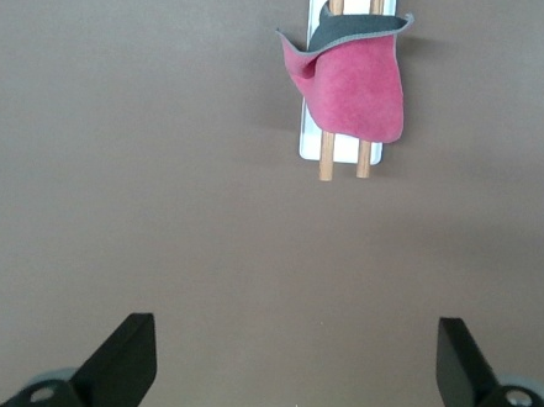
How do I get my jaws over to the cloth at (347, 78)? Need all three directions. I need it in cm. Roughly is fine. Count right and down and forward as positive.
[3, -12, 33]

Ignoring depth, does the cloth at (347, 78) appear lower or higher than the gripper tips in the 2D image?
higher

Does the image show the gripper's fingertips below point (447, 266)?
yes

